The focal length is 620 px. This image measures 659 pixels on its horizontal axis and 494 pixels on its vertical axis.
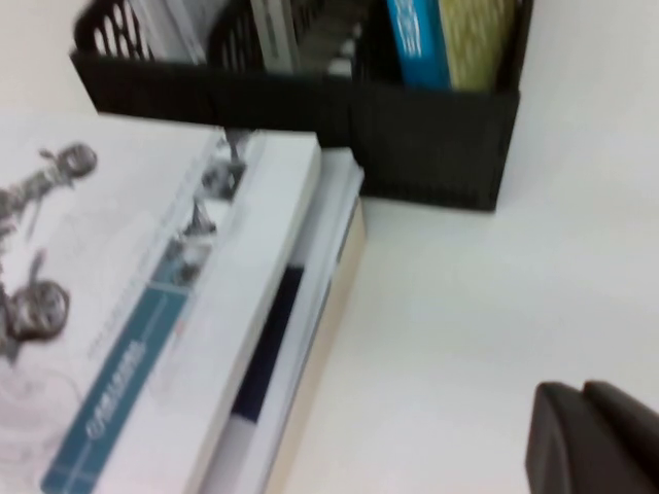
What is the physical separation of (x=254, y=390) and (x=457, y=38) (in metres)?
0.219

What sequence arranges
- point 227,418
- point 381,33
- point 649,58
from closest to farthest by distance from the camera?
1. point 227,418
2. point 381,33
3. point 649,58

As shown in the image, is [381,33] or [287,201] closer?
[287,201]

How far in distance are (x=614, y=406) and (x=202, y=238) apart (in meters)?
0.219

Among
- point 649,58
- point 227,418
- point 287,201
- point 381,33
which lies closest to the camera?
point 227,418

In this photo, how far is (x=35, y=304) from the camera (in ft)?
0.916

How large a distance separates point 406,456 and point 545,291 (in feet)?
0.397

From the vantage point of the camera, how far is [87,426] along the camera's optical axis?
24.6 centimetres

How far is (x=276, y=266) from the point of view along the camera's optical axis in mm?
282

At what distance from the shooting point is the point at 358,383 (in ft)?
1.067

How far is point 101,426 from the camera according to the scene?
0.245 meters

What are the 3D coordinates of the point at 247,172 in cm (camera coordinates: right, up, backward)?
(-3.9, 4.4, -30.9)

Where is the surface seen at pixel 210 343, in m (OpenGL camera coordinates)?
(-0.049, -0.035, -0.261)

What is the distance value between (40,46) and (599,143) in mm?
416

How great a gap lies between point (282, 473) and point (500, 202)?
0.208 metres

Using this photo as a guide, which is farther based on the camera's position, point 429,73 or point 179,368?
point 429,73

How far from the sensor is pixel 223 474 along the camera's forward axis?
0.259 m

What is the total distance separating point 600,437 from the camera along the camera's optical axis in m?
0.092

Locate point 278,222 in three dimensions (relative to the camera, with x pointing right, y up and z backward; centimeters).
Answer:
(-2.3, 1.8, -29.1)

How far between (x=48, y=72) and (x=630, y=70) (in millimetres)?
420

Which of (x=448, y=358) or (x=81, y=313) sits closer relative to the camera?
(x=81, y=313)

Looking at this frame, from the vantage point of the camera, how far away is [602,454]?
8.7 cm

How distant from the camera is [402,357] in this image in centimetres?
33.1
